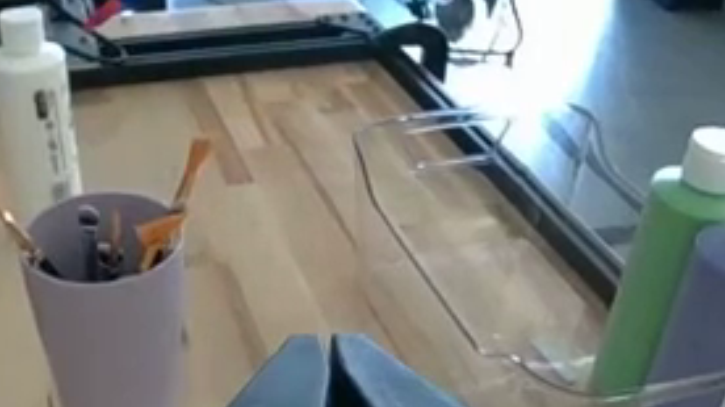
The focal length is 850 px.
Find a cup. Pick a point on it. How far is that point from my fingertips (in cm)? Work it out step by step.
Where the fingertips would meet: at (344, 382), depth ≈ 10.9 cm
Cup: at (106, 321), depth ≈ 37.2 cm
Ahead = object depth − fingertip depth = 37.2 − 10.9 = 26.3 cm
Right of the fingertips ≈ -7.8 cm
Down from the fingertips ≈ 1.8 cm
Straight-line distance = √(ahead² + right² + down²) = √(26.3² + (-7.8)² + 1.8²) = 27.5 cm
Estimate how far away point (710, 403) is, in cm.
40.4
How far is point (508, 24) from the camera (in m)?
2.96
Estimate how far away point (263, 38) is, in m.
0.88
